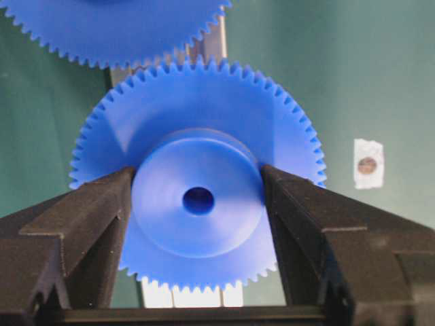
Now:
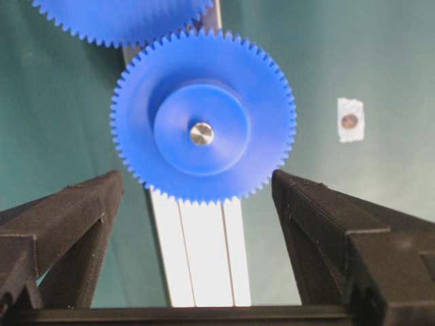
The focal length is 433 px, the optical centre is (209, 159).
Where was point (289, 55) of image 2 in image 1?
[302, 88]
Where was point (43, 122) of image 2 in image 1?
[16, 152]
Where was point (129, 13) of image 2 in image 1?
[118, 32]
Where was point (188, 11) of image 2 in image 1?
[188, 33]
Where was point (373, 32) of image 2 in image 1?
[398, 66]
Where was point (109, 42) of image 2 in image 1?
[93, 63]
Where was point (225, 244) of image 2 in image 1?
[219, 300]
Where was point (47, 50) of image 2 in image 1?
[25, 71]
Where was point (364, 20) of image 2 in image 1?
[388, 52]
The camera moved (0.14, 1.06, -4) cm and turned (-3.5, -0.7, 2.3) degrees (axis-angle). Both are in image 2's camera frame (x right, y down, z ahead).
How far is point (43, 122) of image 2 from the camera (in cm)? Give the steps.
In image 1: (16, 152)
Lens distortion: small
Without the rotation = (16, 152) rotated by (3.5, 0.7, -2.3) degrees = (21, 133)
Parallax in x = 21 - 43 = -22 px
Pixels from centre = 21 - 209 = -188 px
Depth = (focal length · move right - pixels from centre · move ahead) / parallax = (433 · 0.14 - (-188) · (-4)) / (-22) = (60.62 - 752) / (-22) = -691.38 / (-22) = 31.4 cm
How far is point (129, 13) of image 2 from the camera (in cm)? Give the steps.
In image 1: (118, 32)
Lens distortion: small
Without the rotation = (118, 32) rotated by (3.5, 0.7, -2.3) degrees = (116, 7)
Parallax in x = 116 - 129 = -13 px
Pixels from centre = 116 - 209 = -93 px
Depth = (focal length · move right - pixels from centre · move ahead) / parallax = (433 · 0.14 - (-93) · (-4)) / (-13) = (60.62 - 372) / (-13) = -311.38 / (-13) = 24.0 cm
